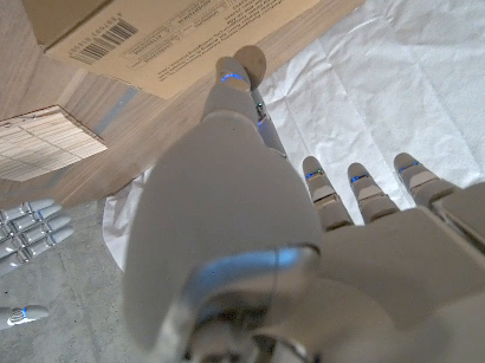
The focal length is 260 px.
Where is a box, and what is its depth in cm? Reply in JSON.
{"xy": [147, 6], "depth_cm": 18.7}
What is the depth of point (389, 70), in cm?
45.5
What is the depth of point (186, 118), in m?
0.584
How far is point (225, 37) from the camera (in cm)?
26.0
